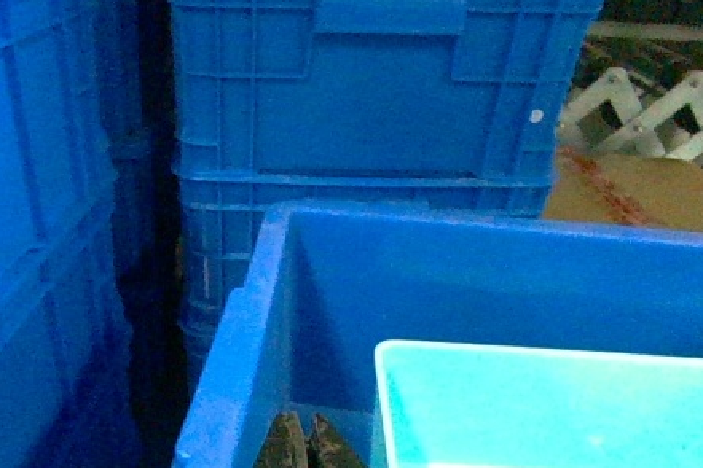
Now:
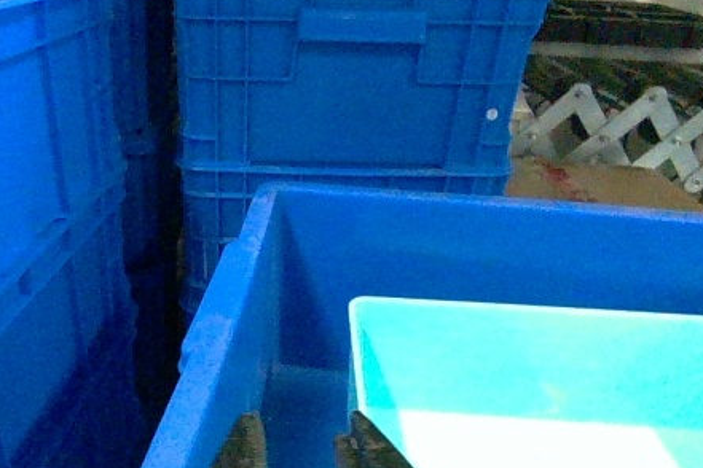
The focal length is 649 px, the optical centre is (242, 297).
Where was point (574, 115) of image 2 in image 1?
[607, 102]
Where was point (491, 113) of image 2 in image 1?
[536, 115]
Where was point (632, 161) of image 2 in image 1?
[667, 152]
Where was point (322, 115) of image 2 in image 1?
[340, 117]
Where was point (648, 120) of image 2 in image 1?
[687, 107]
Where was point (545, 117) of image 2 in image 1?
[576, 104]
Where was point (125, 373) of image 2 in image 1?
[118, 401]
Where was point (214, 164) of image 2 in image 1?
[216, 173]
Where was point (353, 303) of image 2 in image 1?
[379, 348]
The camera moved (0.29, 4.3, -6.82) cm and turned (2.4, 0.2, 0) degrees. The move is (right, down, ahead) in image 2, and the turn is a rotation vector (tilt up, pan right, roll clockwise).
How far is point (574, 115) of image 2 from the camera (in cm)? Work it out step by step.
In image 1: (607, 102)
Lens distortion: small
Corrected for the turn = (607, 102) rotated by (-2.4, -0.2, 0) degrees = (600, 132)
Parallax in x = 600 − 574 = 26 px
Pixels from centre = 600 − 242 = 358 px
Depth = (focal length × move right − pixels from centre × move ahead) ÷ parallax = (649 × 0.29 − 358 × (-6.82)) ÷ 26 = (188.21 − (-2441.56)) ÷ 26 = 2629.77 ÷ 26 = 101.1 cm
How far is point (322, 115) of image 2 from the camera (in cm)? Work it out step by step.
In image 1: (340, 117)
Lens distortion: small
Corrected for the turn = (340, 117) rotated by (-2.4, -0.2, 0) degrees = (337, 146)
Parallax in y = 146 − 115 = 31 px
Pixels from centre = 146 − 297 = -151 px
Depth = (focal length × move down − pixels from centre × move ahead) ÷ parallax = (649 × 4.3 − (-151) × (-6.82)) ÷ 31 = (2790.7 − 1029.82) ÷ 31 = 1760.88 ÷ 31 = 56.8 cm
